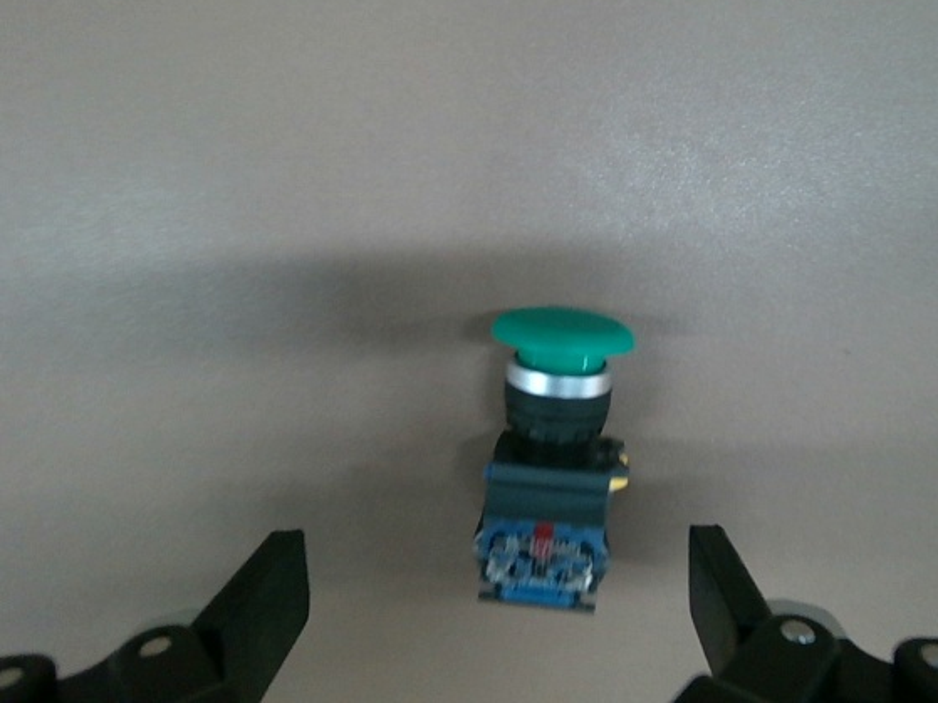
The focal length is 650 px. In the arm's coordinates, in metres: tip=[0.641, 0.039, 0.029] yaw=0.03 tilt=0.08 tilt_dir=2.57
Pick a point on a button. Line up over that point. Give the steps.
Button: at (554, 450)
Going straight down, the gripper lands at: (502, 522)
Offset right in the image ~ 0.014 m
Offset up in the image ~ 0.020 m
Image right, in the arm's axes = (cos(yaw), sin(yaw)) = (cos(0.03), sin(0.03)) = (1.000, 0.030)
Image up, in the arm's axes = (-sin(yaw), cos(yaw)) = (-0.030, 1.000)
Move = offset right * image right + offset up * image up = 0.014 * (1.000, 0.030) + 0.020 * (-0.030, 1.000) = (0.013, 0.020) m
New position = tip + move = (0.641, 0.039) + (0.013, 0.020) = (0.654, 0.059) m
Length of the move = sqrt(0.013**2 + 0.020**2) = 0.024 m
Lined up to begin with (within 0.02 m)? 0.024 >= 0.02, so no
